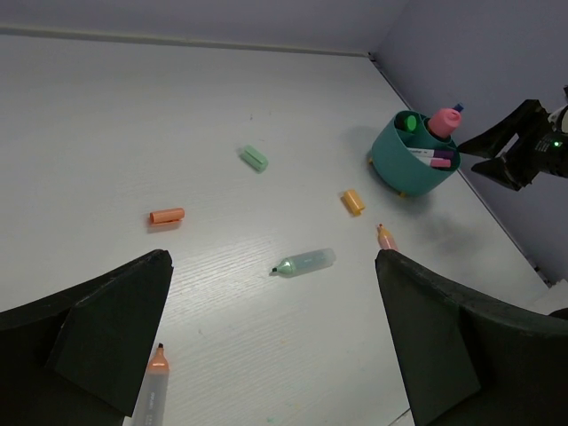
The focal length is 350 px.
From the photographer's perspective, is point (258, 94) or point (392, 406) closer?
point (392, 406)

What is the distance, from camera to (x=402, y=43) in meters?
0.915

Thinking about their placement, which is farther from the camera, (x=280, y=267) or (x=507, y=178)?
(x=507, y=178)

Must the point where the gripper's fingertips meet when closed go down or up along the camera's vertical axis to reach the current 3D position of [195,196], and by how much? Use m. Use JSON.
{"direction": "up", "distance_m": 0.046}

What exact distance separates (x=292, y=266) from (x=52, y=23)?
54.5cm

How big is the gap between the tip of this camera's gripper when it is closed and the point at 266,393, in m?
0.292

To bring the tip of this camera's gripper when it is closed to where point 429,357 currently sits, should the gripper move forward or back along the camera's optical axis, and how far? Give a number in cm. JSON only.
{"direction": "back", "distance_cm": 5.2}

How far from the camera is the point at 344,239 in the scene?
546 millimetres

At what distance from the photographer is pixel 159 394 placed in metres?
0.337

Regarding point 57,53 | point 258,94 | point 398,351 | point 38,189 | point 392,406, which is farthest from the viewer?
point 258,94

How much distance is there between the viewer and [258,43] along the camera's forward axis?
77.2cm

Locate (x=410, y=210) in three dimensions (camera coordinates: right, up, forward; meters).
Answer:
(0.232, 0.014, 0.649)

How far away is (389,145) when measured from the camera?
24.04 inches

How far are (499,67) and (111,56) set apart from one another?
769 millimetres

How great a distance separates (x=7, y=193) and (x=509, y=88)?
2.947ft

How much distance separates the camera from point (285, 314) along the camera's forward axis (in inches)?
17.29

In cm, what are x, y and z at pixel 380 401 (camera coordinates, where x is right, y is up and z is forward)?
(11.6, -22.8, 42.7)

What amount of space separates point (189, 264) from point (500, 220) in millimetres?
726

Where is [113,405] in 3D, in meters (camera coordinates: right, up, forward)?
(-0.051, -0.055, 0.102)

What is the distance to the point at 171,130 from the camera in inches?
20.64

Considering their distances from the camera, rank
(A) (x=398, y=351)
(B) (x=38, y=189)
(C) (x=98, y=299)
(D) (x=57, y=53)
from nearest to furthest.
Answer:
(C) (x=98, y=299), (A) (x=398, y=351), (B) (x=38, y=189), (D) (x=57, y=53)

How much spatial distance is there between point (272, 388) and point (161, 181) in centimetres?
29.7

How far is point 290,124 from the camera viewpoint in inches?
25.36

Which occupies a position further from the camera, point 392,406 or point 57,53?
point 57,53

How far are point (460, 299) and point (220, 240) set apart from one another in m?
0.393

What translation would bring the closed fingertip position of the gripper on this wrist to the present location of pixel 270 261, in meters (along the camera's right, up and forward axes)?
(-0.016, -0.042, 0.323)

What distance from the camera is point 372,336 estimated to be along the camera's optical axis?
0.472 metres
